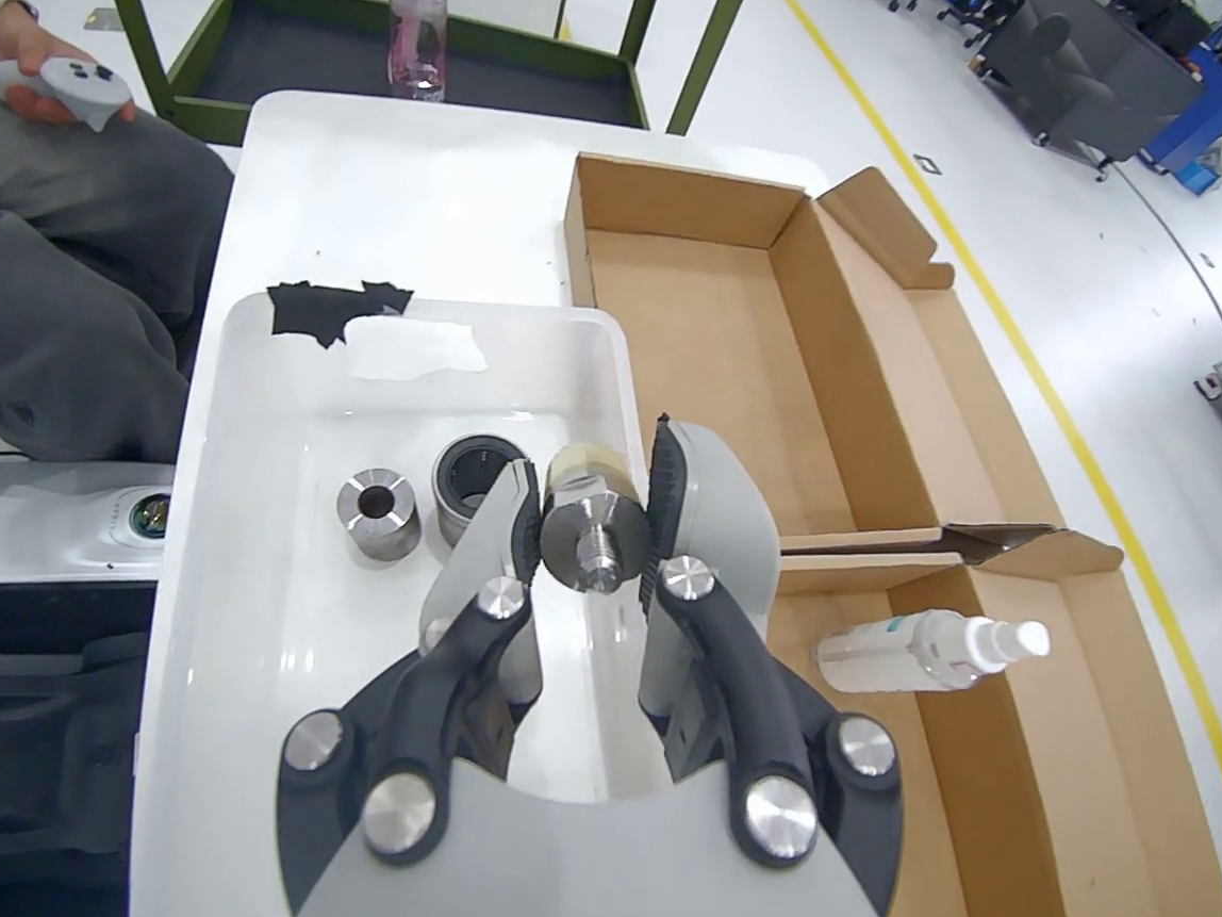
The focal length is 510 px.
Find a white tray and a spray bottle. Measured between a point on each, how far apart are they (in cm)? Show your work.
White tray: pixel (205, 582), depth: about 22.9 cm
Spray bottle: pixel (924, 651), depth: about 25.1 cm
Gap across the image: about 34.9 cm
Depth gap = 25.1 - 22.9 = 2.2 cm
Total distance = sqrt(gap across the image^2 + depth gap^2) = sqrt(34.9^2 + 2.2^2) = 35.0 cm
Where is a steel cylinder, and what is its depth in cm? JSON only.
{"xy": [376, 518], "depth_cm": 27.6}
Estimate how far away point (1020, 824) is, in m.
0.267
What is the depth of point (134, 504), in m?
0.466
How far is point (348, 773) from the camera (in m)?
0.067
